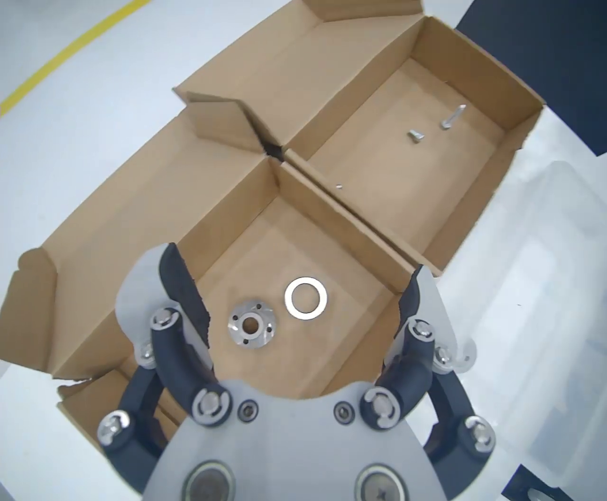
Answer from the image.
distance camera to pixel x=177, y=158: 359 millimetres
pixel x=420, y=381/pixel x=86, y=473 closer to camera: pixel x=420, y=381
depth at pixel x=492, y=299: 297 millimetres
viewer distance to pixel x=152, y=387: 75 millimetres
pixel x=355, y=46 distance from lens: 300 millimetres
